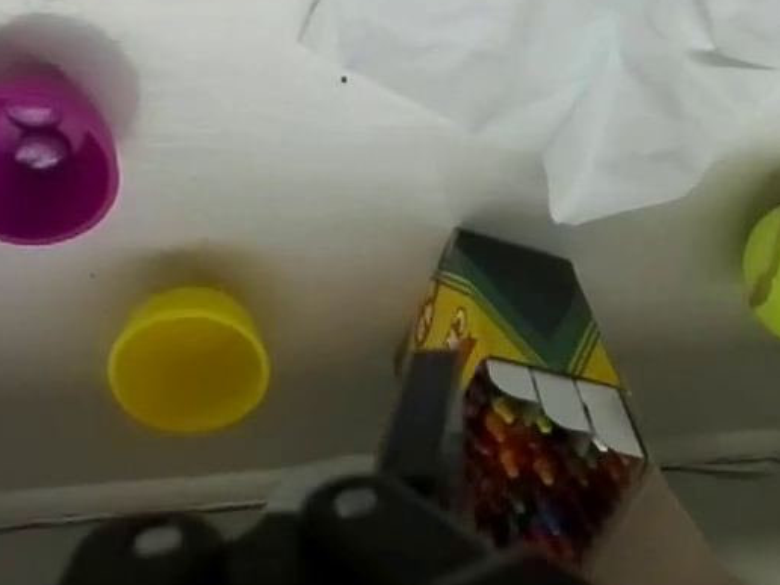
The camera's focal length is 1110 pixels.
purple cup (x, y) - column 23, row 154
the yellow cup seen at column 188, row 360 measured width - 5.7 centimeters
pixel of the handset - no handset in this image
